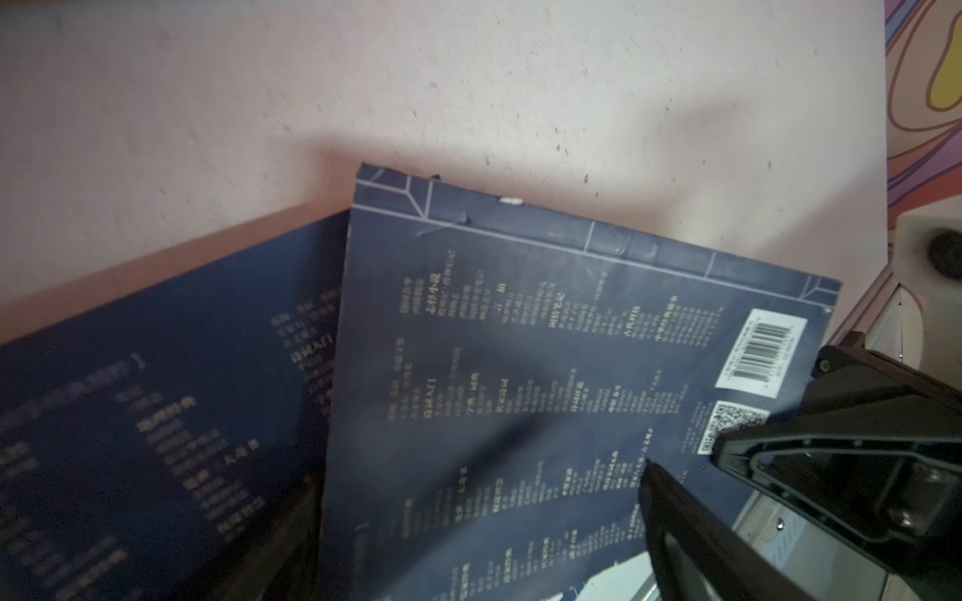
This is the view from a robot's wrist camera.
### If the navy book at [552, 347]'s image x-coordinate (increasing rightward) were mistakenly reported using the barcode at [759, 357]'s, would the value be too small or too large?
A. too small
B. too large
B. too large

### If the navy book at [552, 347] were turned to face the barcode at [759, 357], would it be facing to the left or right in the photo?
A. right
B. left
A. right

